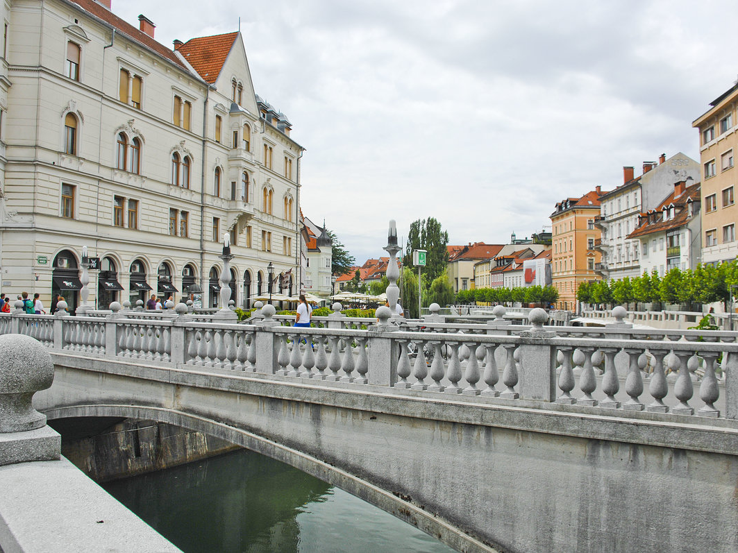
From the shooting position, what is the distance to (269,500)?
48.8 feet

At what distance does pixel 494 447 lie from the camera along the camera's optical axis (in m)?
6.25

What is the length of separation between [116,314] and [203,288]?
25873 mm

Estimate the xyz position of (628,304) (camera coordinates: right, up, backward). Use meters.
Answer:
(23.10, -2.54, -48.06)

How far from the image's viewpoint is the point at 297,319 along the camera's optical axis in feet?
45.5

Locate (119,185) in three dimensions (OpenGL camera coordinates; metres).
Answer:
(-14.31, 5.22, -31.40)

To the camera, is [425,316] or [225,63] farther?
[225,63]

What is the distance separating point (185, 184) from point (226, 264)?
26.7 metres

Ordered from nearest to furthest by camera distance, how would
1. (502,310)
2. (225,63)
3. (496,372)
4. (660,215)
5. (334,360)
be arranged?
(496,372) < (334,360) < (502,310) < (225,63) < (660,215)

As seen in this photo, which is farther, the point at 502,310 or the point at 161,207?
the point at 161,207

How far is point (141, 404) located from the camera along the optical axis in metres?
10.5

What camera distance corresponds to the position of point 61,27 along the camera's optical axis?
27394 millimetres

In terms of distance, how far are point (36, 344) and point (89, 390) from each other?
8651 millimetres

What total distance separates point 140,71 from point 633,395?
34.8 m

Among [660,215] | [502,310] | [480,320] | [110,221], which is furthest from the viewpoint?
[660,215]

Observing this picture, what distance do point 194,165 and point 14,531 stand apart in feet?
124

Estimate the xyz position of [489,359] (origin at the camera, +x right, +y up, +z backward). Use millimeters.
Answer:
(1451, -998, -6545)

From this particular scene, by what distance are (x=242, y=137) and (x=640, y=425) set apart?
4098 centimetres

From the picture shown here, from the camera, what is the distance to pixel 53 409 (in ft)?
39.8

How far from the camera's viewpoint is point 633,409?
566 cm

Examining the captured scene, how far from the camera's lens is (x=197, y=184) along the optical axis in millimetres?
38338

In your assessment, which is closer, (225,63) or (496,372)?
(496,372)

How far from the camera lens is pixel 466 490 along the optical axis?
6400mm
